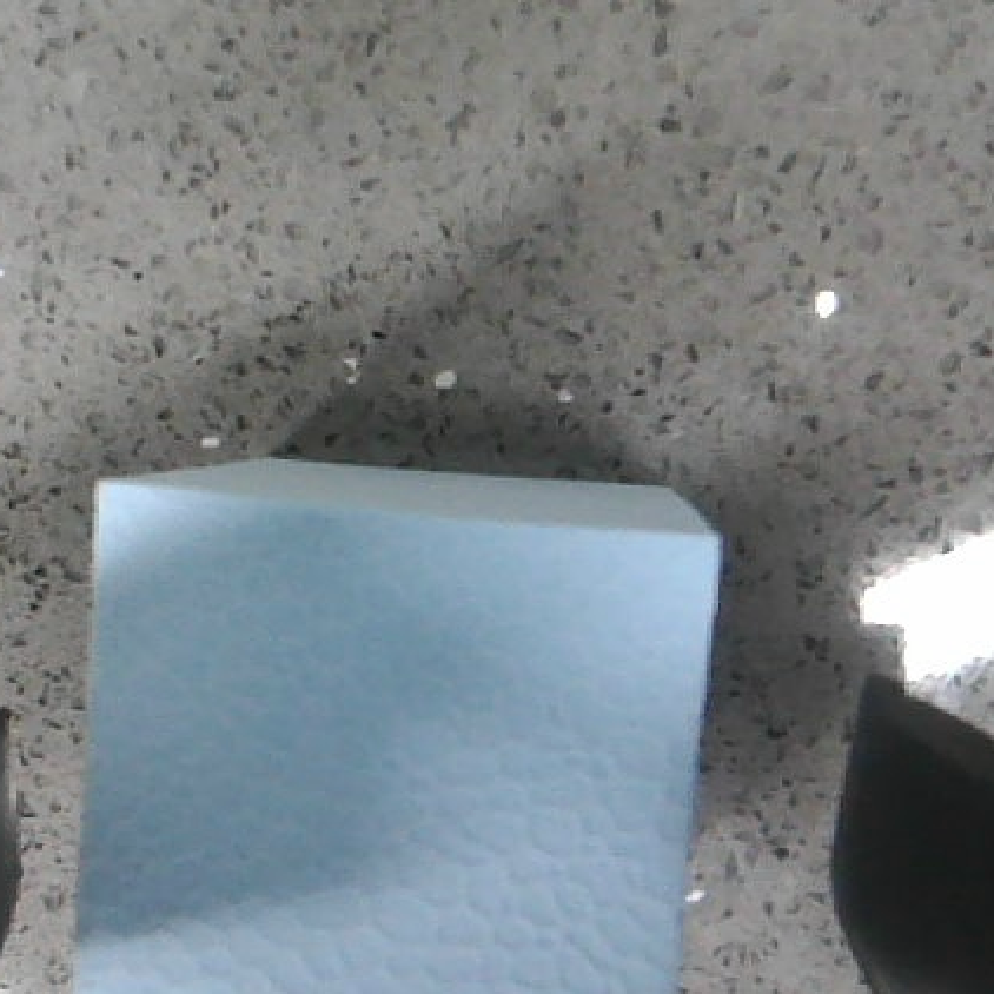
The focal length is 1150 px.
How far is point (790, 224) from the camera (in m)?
0.159
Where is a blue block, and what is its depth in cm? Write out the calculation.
Location: (396, 700)
Edge pixels: (89, 770), (691, 815)
Span in the image = sqrt((691 - 89)**2 + (815 - 770)**2) = 604 px
Actual span ~ 5.8 cm
Distance = focal length * actual span / span in the image = 1150 * 5.8 / 604 = 11.0 cm
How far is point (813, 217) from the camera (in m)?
0.159
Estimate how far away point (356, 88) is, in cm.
16.6
